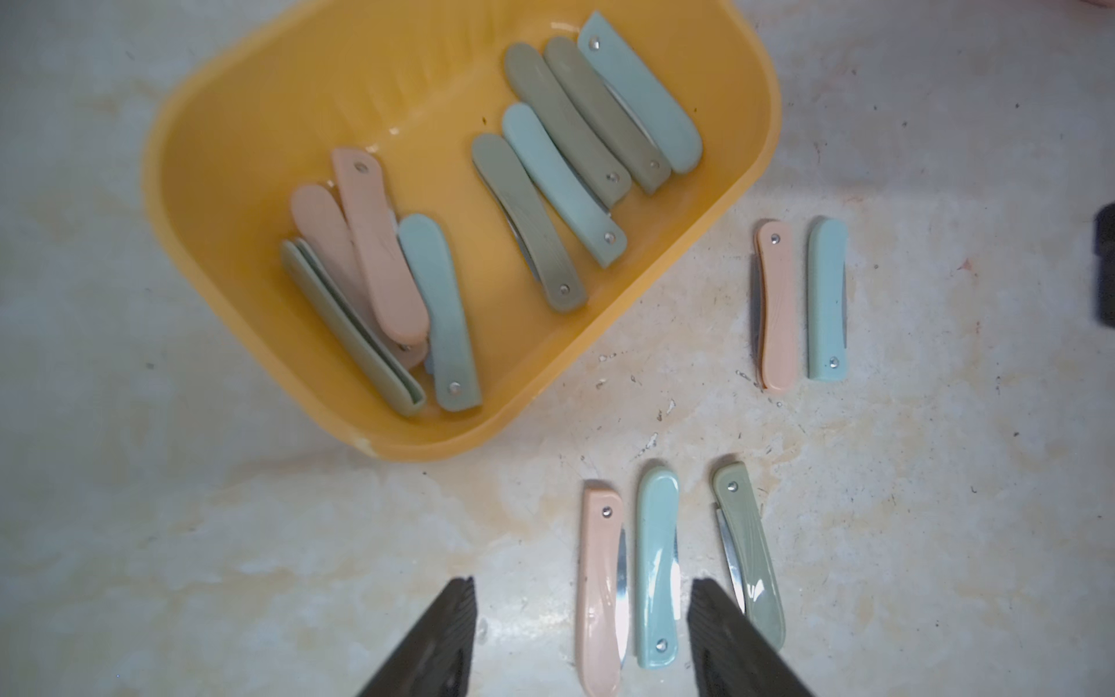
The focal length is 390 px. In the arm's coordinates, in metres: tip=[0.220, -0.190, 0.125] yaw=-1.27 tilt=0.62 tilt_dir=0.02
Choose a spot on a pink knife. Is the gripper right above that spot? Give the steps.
Pink knife: at (596, 590)
Going straight down, the gripper lands at: (525, 493)
Gap right in the picture ~ 0.037 m
Gap up in the picture ~ -0.047 m
Picture right, in the arm's axes = (cos(yaw), sin(yaw)) = (cos(-1.27), sin(-1.27)) = (0.296, -0.955)
Picture up, in the arm's axes = (-sin(yaw), cos(yaw)) = (0.955, 0.296)
Move = gap right * picture right + gap up * picture up = 0.037 * (0.296, -0.955) + (-0.047) * (0.955, 0.296) = (-0.034, -0.049) m
Target = tip + move = (0.220, -0.190) + (-0.034, -0.049) = (0.186, -0.239) m
Distance to move = sqrt((-0.034)**2 + (-0.049)**2) = 0.060 m
Lined up (within 0.02 m)? 0.060 >= 0.02, so no
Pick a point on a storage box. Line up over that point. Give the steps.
Storage box: at (270, 108)
Going straight down, the gripper lands at: (525, 493)
Gap right in the picture ~ -0.109 m
Gap up in the picture ~ 0.154 m
Picture right, in the arm's axes = (cos(yaw), sin(yaw)) = (cos(-1.27), sin(-1.27)) = (0.296, -0.955)
Picture up, in the arm's axes = (-sin(yaw), cos(yaw)) = (0.955, 0.296)
Move = gap right * picture right + gap up * picture up = -0.109 * (0.296, -0.955) + 0.154 * (0.955, 0.296) = (0.115, 0.150) m
Target = tip + move = (0.220, -0.190) + (0.115, 0.150) = (0.335, -0.040) m
Distance to move = sqrt(0.115**2 + 0.150**2) = 0.189 m
Already lined up (within 0.02 m)? 0.189 >= 0.02, so no
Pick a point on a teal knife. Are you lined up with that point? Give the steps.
Teal knife: at (657, 560)
Going straight down, the gripper lands at: (525, 493)
Gap right in the picture ~ 0.069 m
Gap up in the picture ~ -0.033 m
Picture right, in the arm's axes = (cos(yaw), sin(yaw)) = (cos(-1.27), sin(-1.27)) = (0.296, -0.955)
Picture up, in the arm's axes = (-sin(yaw), cos(yaw)) = (0.955, 0.296)
Move = gap right * picture right + gap up * picture up = 0.069 * (0.296, -0.955) + (-0.033) * (0.955, 0.296) = (-0.011, -0.076) m
Target = tip + move = (0.220, -0.190) + (-0.011, -0.076) = (0.209, -0.266) m
Distance to move = sqrt((-0.011)**2 + (-0.076)**2) = 0.077 m
Lined up (within 0.02 m)? 0.077 >= 0.02, so no
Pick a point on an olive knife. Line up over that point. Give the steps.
Olive knife: at (752, 554)
Going straight down, the gripper lands at: (525, 493)
Gap right in the picture ~ 0.126 m
Gap up in the picture ~ -0.035 m
Picture right, in the arm's axes = (cos(yaw), sin(yaw)) = (cos(-1.27), sin(-1.27)) = (0.296, -0.955)
Picture up, in the arm's axes = (-sin(yaw), cos(yaw)) = (0.955, 0.296)
Move = gap right * picture right + gap up * picture up = 0.126 * (0.296, -0.955) + (-0.035) * (0.955, 0.296) = (0.004, -0.131) m
Target = tip + move = (0.220, -0.190) + (0.004, -0.131) = (0.224, -0.321) m
Distance to move = sqrt(0.004**2 + (-0.131)**2) = 0.131 m
Already lined up (within 0.02 m)? 0.131 >= 0.02, so no
